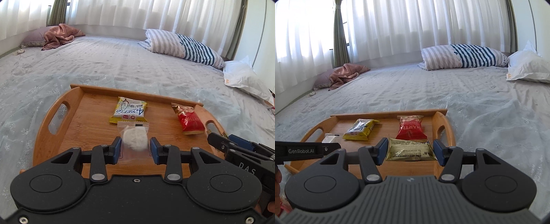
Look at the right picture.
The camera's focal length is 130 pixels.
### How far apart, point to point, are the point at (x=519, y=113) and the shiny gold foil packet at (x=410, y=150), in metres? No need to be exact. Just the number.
0.35

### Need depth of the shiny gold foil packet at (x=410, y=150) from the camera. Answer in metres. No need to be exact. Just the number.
0.13

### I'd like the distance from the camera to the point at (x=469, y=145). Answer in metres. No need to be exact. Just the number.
0.21

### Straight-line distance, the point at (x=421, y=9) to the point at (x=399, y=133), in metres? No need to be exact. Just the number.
1.54

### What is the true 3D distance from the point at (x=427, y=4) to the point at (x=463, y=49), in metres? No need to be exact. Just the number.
0.74

